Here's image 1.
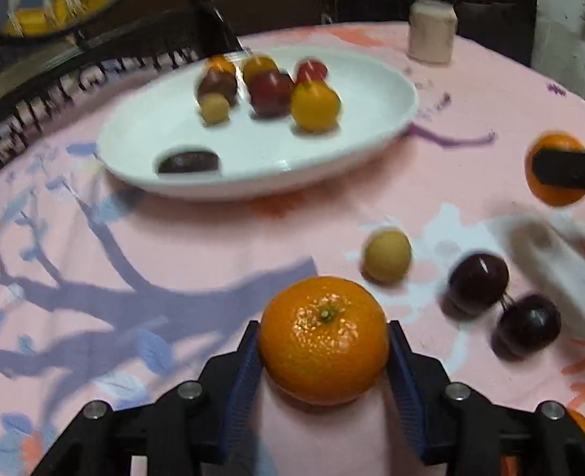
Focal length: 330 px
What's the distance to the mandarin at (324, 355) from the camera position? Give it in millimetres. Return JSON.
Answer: {"value_mm": 93}
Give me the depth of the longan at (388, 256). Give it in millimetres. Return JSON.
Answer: {"value_mm": 143}
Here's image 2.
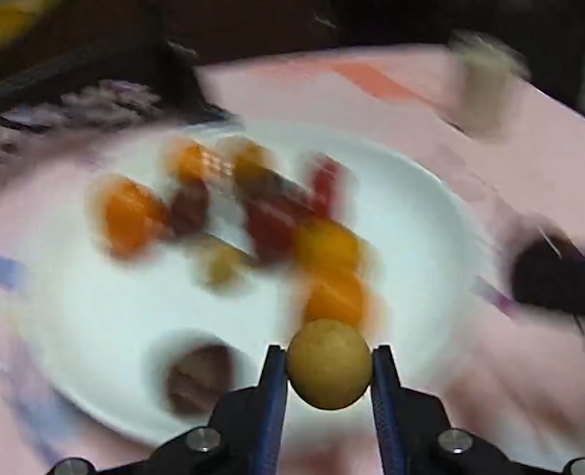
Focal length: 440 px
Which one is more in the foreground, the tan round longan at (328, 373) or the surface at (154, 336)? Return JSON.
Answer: {"value": "tan round longan at (328, 373)"}
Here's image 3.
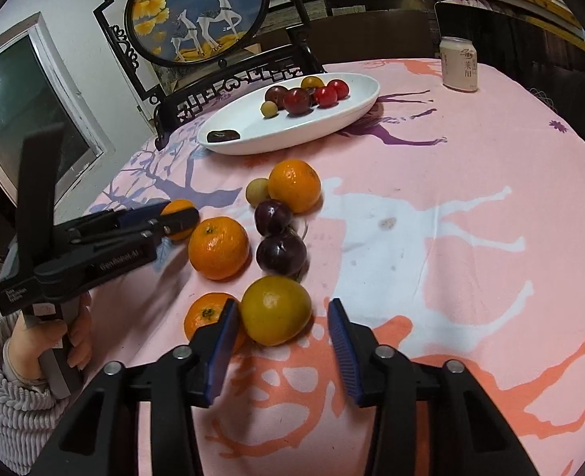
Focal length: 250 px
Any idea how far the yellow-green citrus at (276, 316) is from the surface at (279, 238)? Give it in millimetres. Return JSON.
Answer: {"value_mm": 51}
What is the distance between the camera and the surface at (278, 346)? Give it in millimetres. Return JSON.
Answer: {"value_mm": 128}
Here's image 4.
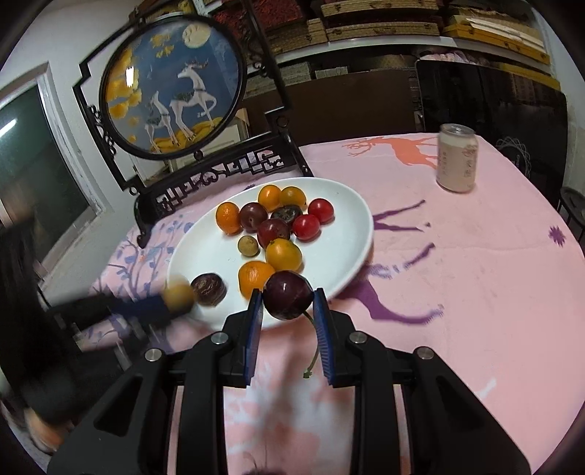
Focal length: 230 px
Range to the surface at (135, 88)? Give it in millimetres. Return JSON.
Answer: {"value_mm": 280}
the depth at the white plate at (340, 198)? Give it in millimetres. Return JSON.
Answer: {"value_mm": 288}
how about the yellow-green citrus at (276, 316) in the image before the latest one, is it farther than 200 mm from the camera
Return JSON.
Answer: {"value": false}
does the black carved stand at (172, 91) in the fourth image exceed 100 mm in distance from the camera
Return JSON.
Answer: {"value": true}
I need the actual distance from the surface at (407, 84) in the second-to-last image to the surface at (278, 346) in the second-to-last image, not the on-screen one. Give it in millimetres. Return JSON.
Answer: {"value_mm": 419}
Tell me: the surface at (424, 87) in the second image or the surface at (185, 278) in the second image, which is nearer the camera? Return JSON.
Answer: {"value": "surface at (185, 278) in the second image"}
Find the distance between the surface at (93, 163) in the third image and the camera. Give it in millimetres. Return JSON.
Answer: {"value_mm": 988}
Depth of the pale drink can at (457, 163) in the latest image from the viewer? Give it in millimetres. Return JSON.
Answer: {"value_mm": 229}
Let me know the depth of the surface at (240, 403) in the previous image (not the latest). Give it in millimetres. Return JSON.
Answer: {"value_mm": 108}
